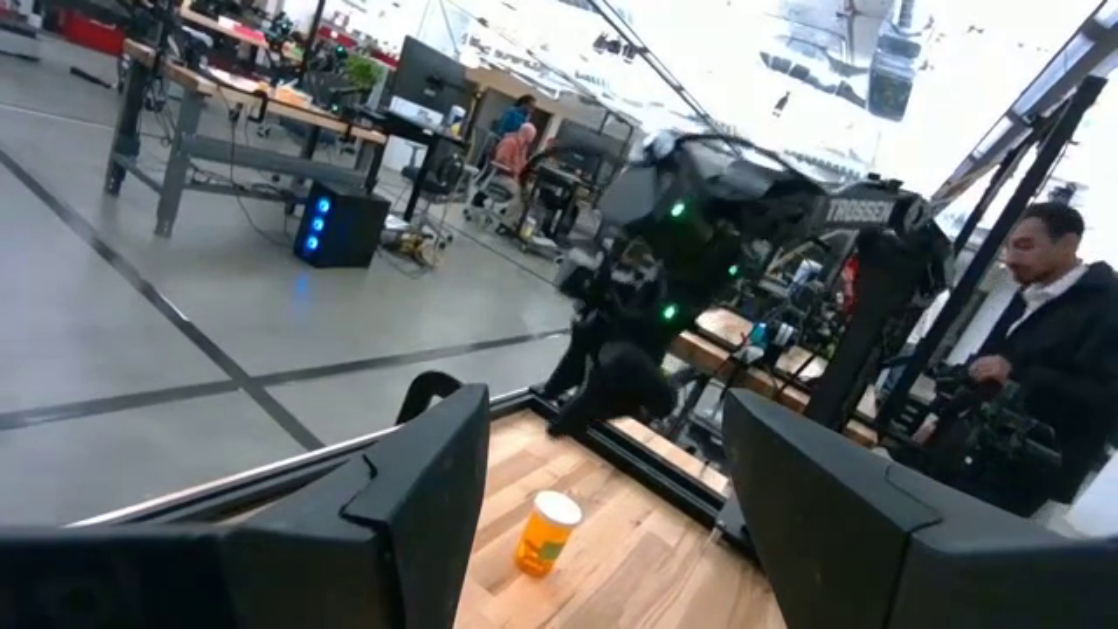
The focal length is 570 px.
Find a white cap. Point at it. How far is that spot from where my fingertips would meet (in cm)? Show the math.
Where the fingertips would meet: at (614, 418), depth ≈ 11.0 cm
White cap: at (556, 507), depth ≈ 51.9 cm
Ahead = object depth - fingertip depth = 51.9 - 11.0 = 40.9 cm
Right of the fingertips ≈ -1.6 cm
Down from the fingertips ≈ 15.3 cm
Straight-line distance = √(ahead² + right² + down²) = √(40.9² + (-1.6)² + 15.3²) = 43.7 cm
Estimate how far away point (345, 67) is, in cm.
336.5
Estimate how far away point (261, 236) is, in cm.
368.0
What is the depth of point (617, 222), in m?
0.402
